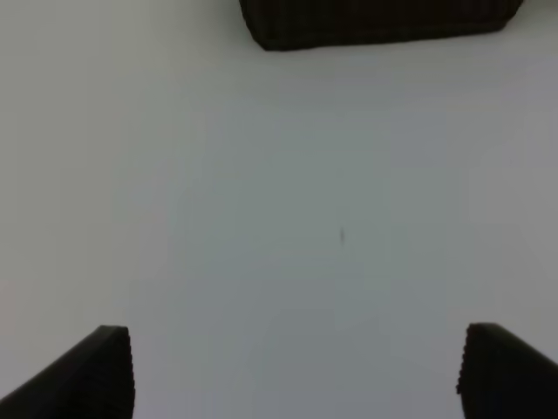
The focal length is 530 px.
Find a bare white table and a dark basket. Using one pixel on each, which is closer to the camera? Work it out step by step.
Bare white table: pixel (262, 219), depth ≈ 37.8 cm
Dark basket: pixel (379, 21), depth ≈ 45.7 cm
Comparison: 37.8 < 45.7
Closer to the camera: bare white table
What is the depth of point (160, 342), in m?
0.334
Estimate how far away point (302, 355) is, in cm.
32.7
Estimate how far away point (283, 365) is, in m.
0.324
